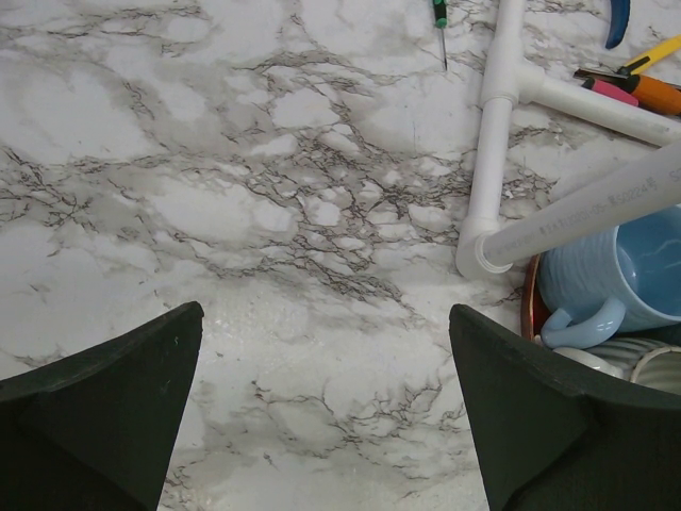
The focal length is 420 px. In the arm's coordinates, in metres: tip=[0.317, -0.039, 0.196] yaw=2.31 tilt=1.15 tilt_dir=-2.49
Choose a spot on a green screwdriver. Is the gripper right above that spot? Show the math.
Green screwdriver: pixel (443, 16)
Spot straight below the gripper: (293, 347)
Error right in the image ≈ 0.137 m
Error up in the image ≈ 0.321 m
Image right, in the arm's axes = (cos(yaw), sin(yaw)) = (cos(2.31), sin(2.31)) = (-0.674, 0.739)
Image up, in the arm's axes = (-sin(yaw), cos(yaw)) = (-0.739, -0.674)
Move = error right · image right + error up · image up = 0.137 · (-0.674, 0.739) + 0.321 · (-0.739, -0.674) = (-0.330, -0.115) m
Goal = tip + move = (0.317, -0.039) + (-0.330, -0.115) = (-0.013, -0.154) m
Distance to move = √((-0.330)² + (-0.115)²) = 0.349 m
Lined up (within 0.02 m)? 0.349 ≥ 0.02, so no
